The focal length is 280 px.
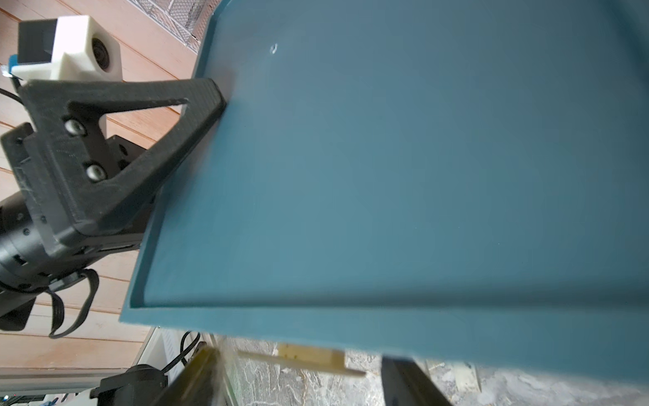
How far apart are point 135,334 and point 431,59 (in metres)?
0.760

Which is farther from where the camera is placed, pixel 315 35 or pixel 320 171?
pixel 315 35

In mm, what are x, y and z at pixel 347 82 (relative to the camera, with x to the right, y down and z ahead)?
(6, -31, 76)

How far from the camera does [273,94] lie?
10.1 cm

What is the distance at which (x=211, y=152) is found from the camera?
0.400 feet

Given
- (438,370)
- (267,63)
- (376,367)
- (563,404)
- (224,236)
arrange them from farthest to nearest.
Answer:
1. (376,367)
2. (438,370)
3. (563,404)
4. (267,63)
5. (224,236)

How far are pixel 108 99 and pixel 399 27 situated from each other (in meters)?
0.120

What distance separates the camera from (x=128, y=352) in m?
0.600

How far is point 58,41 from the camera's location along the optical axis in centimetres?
12.5

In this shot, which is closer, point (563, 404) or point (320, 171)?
point (320, 171)

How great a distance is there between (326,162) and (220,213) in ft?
0.161

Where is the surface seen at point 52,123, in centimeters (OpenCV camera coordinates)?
(-11.0, -3.0, 10.3)

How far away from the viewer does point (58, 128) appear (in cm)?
10.4

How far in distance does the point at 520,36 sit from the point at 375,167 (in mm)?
33

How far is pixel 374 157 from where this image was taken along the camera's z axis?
0.062 metres

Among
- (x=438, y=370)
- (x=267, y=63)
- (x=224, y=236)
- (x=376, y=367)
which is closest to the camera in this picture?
(x=224, y=236)

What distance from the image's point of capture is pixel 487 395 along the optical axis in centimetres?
21.3

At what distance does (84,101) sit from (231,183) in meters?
0.075

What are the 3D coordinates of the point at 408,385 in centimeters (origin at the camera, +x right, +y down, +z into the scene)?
(2.0, 4.2, 7.1)

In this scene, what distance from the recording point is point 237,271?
8.1cm

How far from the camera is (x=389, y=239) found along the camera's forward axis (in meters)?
0.055

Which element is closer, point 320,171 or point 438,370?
point 320,171

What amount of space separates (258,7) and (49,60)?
0.105 m
